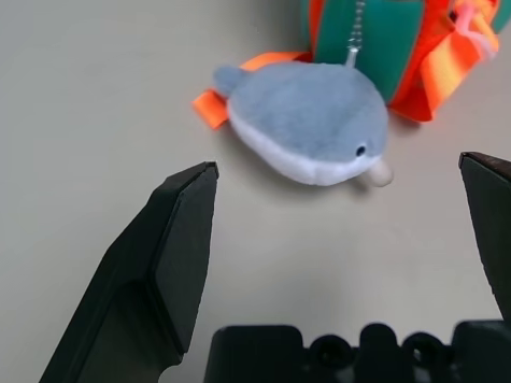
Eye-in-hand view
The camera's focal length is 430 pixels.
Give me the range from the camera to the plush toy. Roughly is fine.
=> About 8 inches
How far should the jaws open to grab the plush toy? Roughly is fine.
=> About 3 inches
